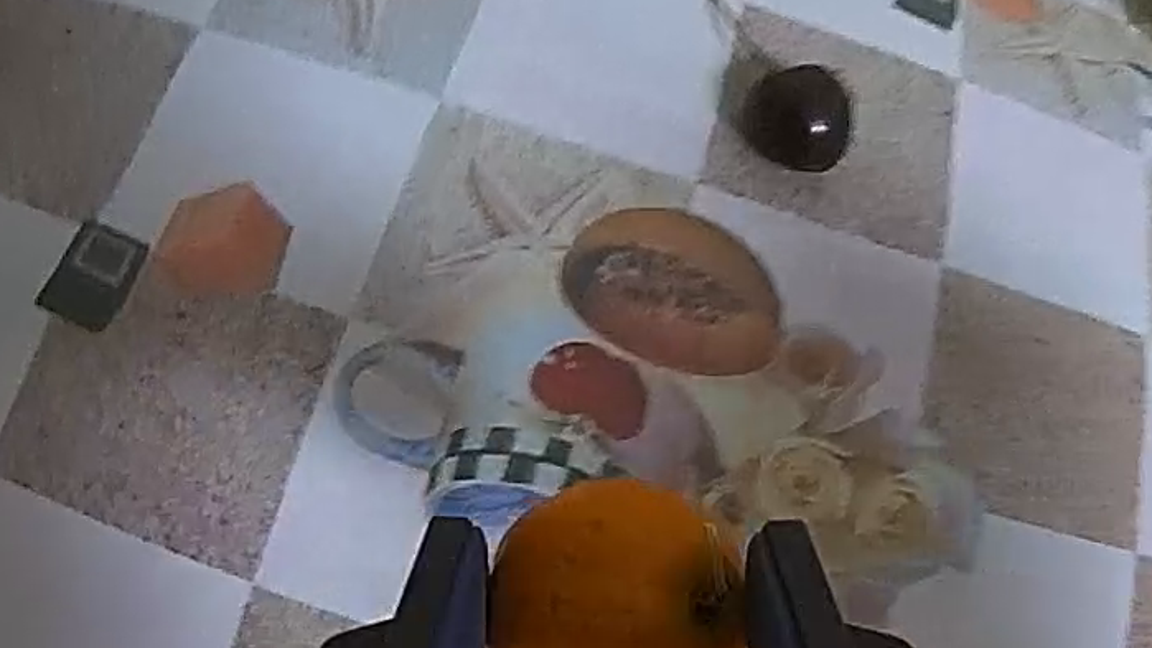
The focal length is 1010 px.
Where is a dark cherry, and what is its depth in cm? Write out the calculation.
Location: (801, 111)
Opposite edges: (739, 118), (851, 118)
Apparent size = 851 − 739 = 112 px
Real size ≈ 2.8 cm
Distance from the camera = focal length × real size ÷ apparent size = 1010 × 2.8 ÷ 112 = 25.2 cm
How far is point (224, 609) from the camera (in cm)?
18.9
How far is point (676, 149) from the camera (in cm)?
25.3
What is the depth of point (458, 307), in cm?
22.6
